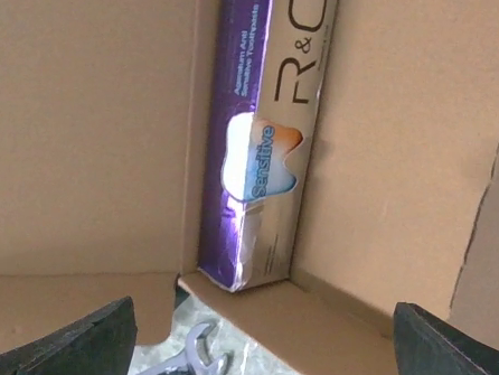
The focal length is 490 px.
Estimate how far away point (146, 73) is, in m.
0.256
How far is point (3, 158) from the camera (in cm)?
24.4
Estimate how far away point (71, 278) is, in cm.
27.7
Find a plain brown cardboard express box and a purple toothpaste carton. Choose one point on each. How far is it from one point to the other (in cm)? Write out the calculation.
Plain brown cardboard express box: at (7, 101), depth ≈ 23.6 cm
Purple toothpaste carton: at (276, 17), depth ≈ 23.8 cm
Gap across the image ≈ 13.8 cm
Depth gap = 23.8 − 23.6 = 0.2 cm
Distance = √(gap across the image² + depth gap²) = √(13.8² + 0.2²) = 13.8 cm
